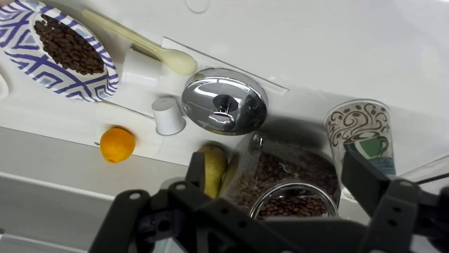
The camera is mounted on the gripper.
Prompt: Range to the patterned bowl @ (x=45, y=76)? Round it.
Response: approx. 37 centimeters

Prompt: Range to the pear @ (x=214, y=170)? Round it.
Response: approx. 45 centimeters

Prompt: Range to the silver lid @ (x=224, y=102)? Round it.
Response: approx. 36 centimeters

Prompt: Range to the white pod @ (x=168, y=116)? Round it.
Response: approx. 39 centimeters

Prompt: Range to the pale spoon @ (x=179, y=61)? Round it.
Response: approx. 34 centimeters

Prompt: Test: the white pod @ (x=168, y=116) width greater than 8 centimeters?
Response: no

